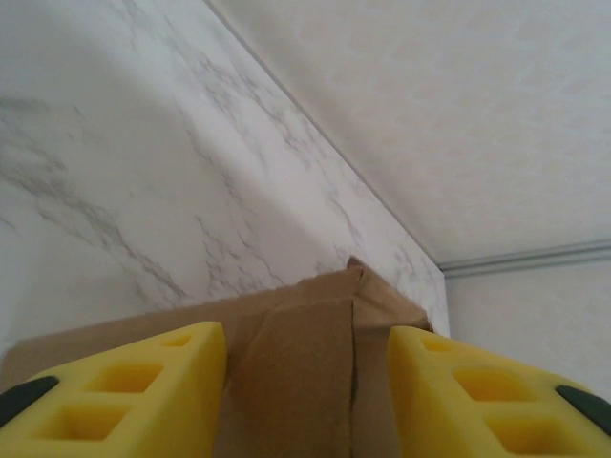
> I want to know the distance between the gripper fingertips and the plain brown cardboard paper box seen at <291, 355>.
5 mm
